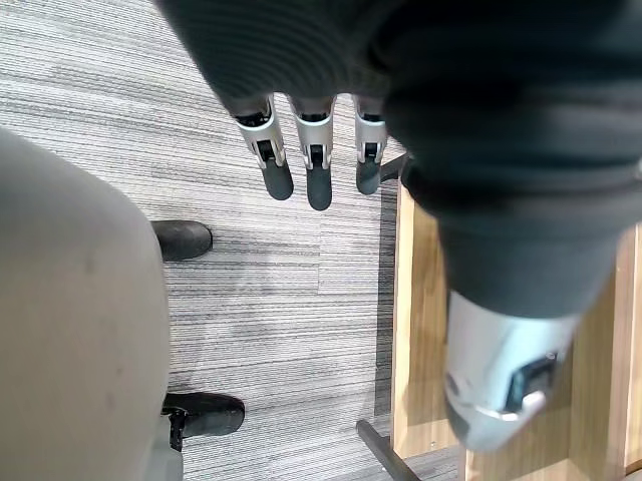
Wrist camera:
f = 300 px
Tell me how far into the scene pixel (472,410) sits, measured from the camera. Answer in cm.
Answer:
7.5 cm.
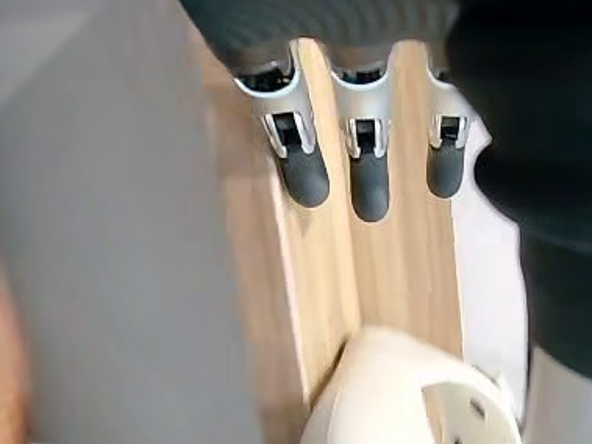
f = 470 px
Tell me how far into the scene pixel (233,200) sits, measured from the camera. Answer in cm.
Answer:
12.6 cm.
